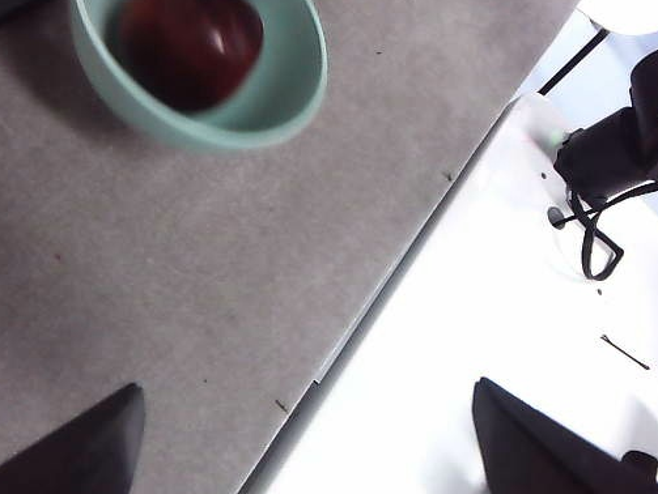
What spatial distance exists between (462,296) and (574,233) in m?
0.144

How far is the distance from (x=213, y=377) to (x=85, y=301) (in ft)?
0.251

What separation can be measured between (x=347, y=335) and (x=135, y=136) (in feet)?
0.564

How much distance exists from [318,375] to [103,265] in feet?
0.447

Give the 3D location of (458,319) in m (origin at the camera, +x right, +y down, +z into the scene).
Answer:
(0.089, 0.050, 0.410)

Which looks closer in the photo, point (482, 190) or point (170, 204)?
point (170, 204)

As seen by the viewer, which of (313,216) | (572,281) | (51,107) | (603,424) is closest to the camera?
(51,107)

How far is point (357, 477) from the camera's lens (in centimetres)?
33.7

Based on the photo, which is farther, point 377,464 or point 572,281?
point 572,281

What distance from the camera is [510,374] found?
0.419m

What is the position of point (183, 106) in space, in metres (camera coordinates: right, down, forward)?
(-0.074, -0.072, 0.302)

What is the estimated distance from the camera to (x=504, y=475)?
0.106 m

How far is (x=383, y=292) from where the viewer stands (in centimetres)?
39.2

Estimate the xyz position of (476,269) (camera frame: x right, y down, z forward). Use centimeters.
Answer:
(10.7, 1.7, 43.3)

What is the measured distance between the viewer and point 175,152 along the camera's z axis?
1.122 ft

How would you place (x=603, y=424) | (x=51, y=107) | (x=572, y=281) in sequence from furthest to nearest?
(x=572, y=281) > (x=603, y=424) > (x=51, y=107)

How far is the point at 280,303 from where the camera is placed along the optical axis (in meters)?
0.347

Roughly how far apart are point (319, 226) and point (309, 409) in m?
0.113

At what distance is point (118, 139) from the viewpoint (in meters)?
0.327

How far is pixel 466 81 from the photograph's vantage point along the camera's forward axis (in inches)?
19.42

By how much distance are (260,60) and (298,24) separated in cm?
2.9

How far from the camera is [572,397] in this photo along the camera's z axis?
44.2 cm

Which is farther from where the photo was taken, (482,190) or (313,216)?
(482,190)
